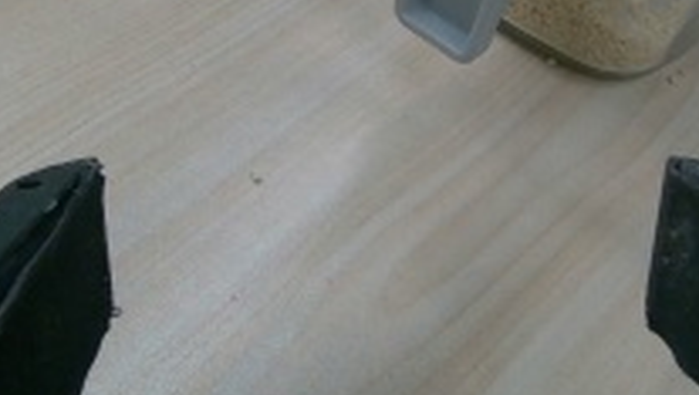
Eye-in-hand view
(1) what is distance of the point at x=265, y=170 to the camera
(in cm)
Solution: Estimated at 16 cm.
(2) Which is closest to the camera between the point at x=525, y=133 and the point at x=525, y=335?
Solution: The point at x=525, y=335.
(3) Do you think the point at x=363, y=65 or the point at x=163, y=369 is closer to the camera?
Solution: Pretty sure it's the point at x=163, y=369.
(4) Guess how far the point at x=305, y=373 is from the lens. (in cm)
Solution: 14 cm from the camera.
